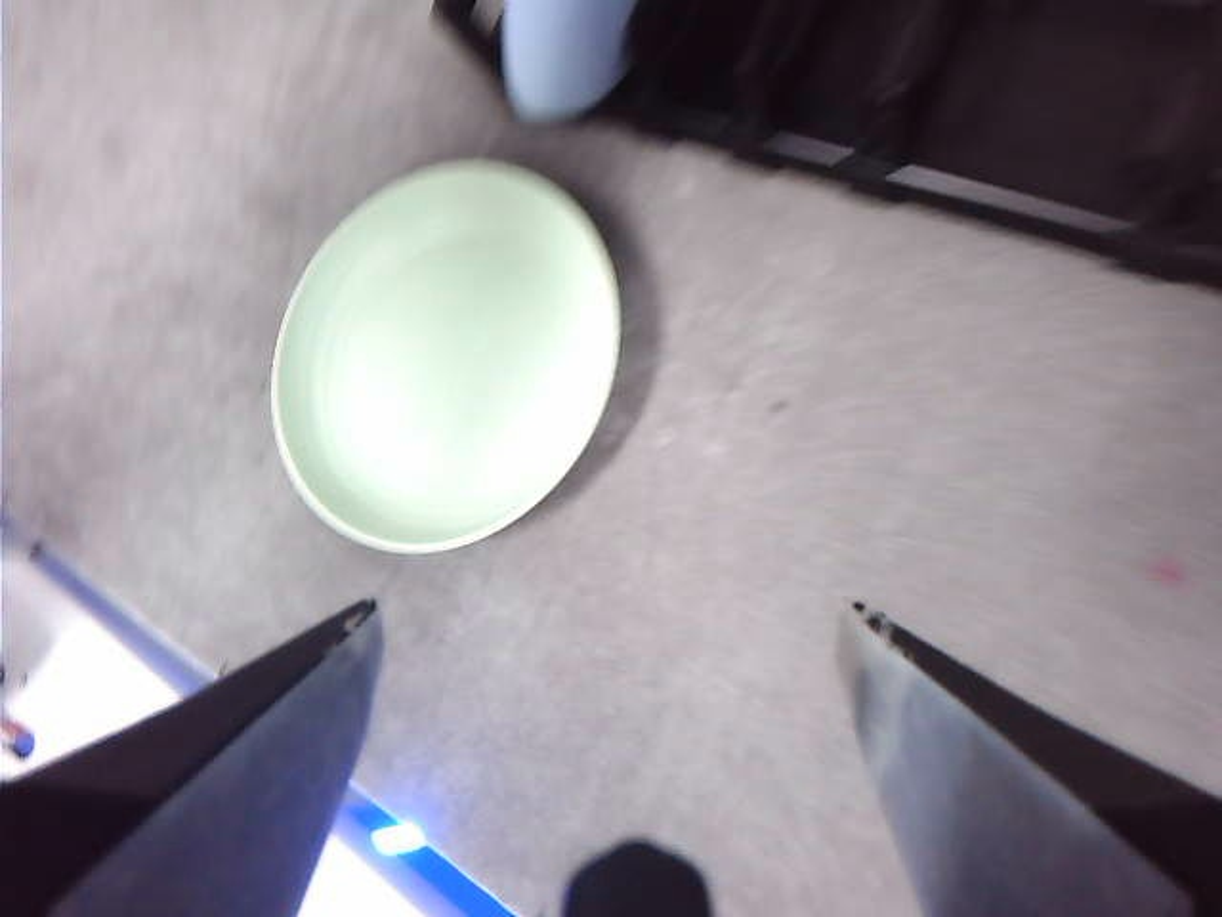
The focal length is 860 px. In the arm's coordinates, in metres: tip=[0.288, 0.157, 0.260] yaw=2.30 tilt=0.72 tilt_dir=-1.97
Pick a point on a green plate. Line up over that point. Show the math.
Green plate: pixel (449, 354)
Where the gripper would land: (830, 669)
Offset right in the picture ≈ -0.185 m
Offset up in the picture ≈ 0.160 m
Picture right, in the arm's axes = (cos(yaw), sin(yaw)) = (cos(2.30), sin(2.30)) = (-0.666, 0.746)
Picture up, in the arm's axes = (-sin(yaw), cos(yaw)) = (-0.746, -0.666)
Move = offset right × picture right + offset up × picture up = -0.185 × (-0.666, 0.746) + 0.160 × (-0.746, -0.666) = (0.004, -0.245) m
Goal = tip + move = (0.288, 0.157) + (0.004, -0.245) = (0.292, -0.088) m
Length of the move = √(0.004² + (-0.245)²) = 0.245 m
Lined up already (within 0.02 m)? 0.245 ≥ 0.02, so no
